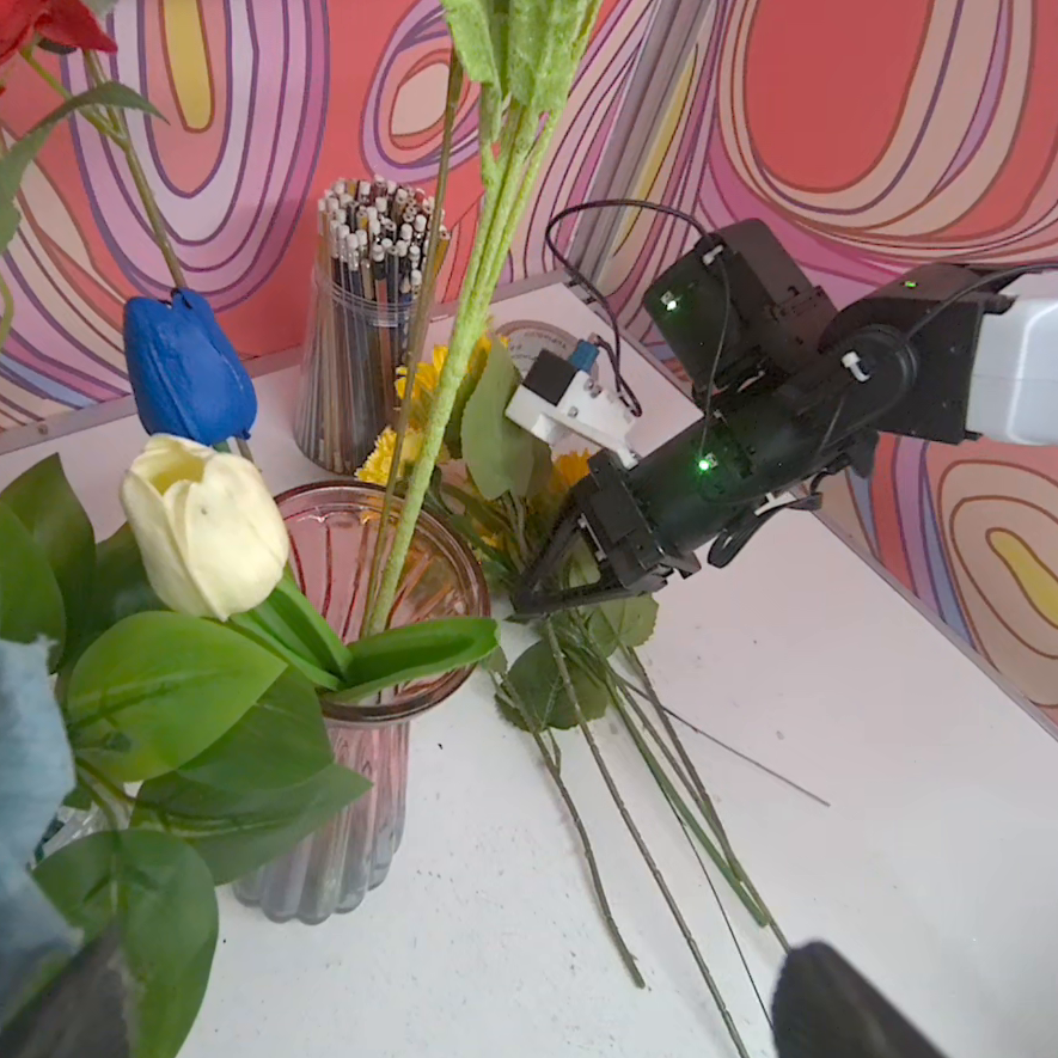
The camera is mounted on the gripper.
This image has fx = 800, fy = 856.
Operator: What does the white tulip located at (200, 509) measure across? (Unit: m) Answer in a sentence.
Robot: It measures about 0.030 m.
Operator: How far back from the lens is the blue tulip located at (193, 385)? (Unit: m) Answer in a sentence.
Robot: The camera is 0.221 m from the blue tulip located at (193, 385).
